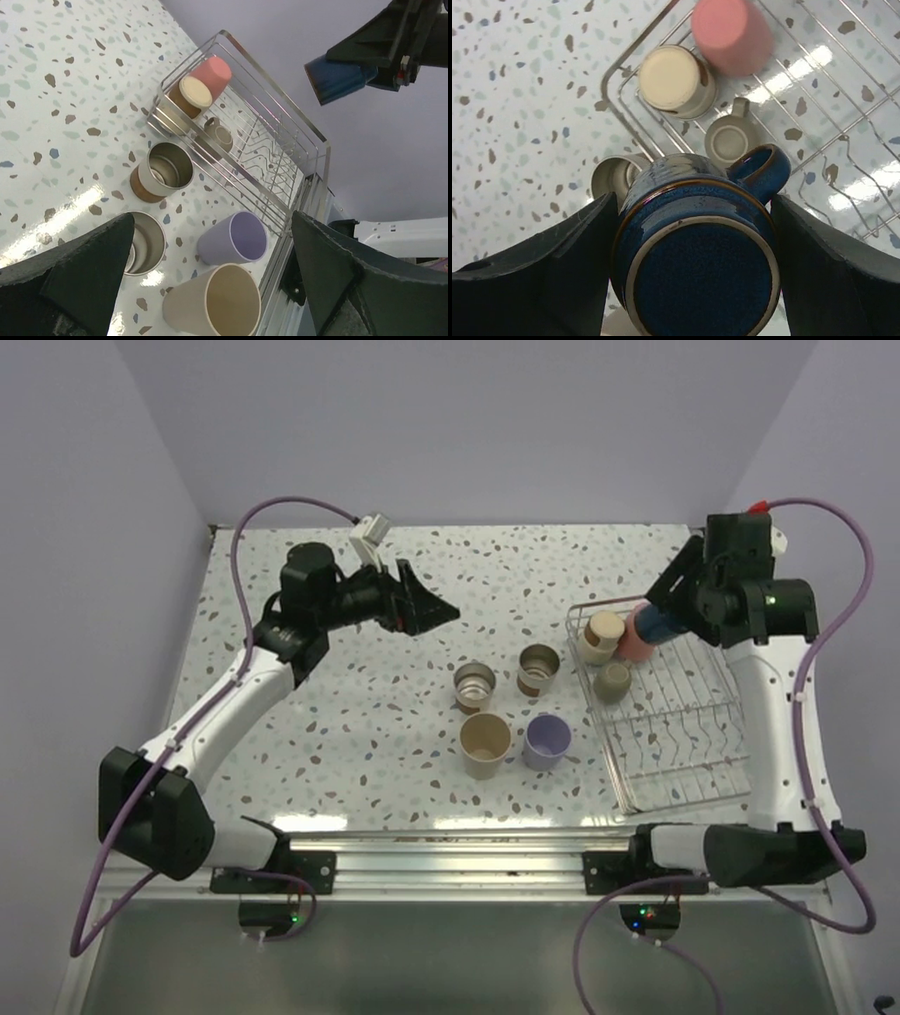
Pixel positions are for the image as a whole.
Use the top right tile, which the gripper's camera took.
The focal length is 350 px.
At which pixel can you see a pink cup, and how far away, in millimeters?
(731, 29), 294 millimeters

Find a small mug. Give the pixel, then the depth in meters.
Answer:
(729, 134), 0.359 meters

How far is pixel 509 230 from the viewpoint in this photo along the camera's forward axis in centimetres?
58.1

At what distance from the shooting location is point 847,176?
398mm

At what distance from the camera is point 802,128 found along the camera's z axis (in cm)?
40.8

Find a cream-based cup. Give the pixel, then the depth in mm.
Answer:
[673, 80], 338 mm

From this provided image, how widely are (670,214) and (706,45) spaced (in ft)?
0.763

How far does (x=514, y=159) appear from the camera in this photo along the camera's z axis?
0.559 meters

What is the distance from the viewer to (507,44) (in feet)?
1.755

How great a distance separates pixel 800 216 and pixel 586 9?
1.542ft

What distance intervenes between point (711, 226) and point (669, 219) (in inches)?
0.53

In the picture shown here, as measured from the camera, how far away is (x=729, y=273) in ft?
0.360

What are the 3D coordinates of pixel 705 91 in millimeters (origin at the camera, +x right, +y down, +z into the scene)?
(32, -82, 366)

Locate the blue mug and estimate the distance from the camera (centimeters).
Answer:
[701, 235], 10.7 centimeters

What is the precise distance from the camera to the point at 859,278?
6.1 cm

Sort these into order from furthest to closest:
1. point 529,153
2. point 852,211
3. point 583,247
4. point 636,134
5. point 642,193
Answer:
point 529,153 > point 636,134 > point 852,211 > point 642,193 > point 583,247

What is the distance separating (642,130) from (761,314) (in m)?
0.388

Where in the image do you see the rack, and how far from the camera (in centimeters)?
[867, 78], 37.7 centimeters

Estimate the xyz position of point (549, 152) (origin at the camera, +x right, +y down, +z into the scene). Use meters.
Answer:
(-0.191, -0.023, 0.535)

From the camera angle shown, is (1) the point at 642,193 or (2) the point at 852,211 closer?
(1) the point at 642,193

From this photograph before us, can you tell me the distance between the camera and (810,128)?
0.406 metres

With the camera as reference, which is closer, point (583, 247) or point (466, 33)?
point (583, 247)
